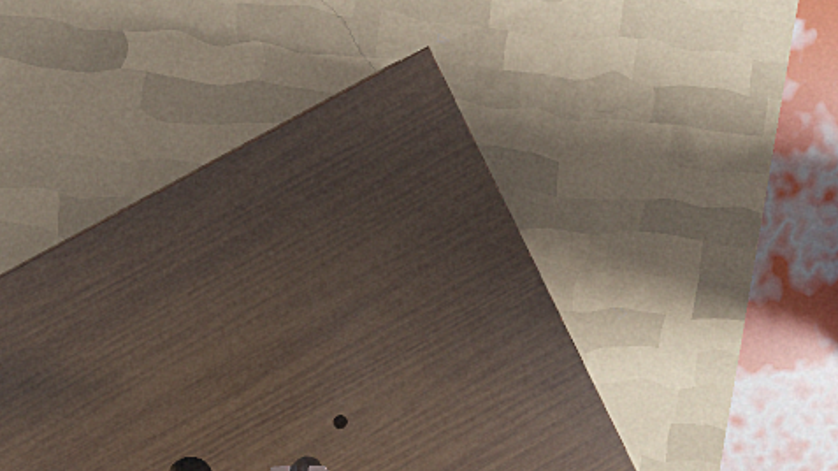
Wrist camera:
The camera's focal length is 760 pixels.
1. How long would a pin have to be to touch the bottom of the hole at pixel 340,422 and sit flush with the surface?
0.005 meters
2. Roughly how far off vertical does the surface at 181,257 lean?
90°
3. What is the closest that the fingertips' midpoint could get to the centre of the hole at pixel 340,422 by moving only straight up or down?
0.013 meters
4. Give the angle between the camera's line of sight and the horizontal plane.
76°
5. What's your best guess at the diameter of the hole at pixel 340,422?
0.004 meters
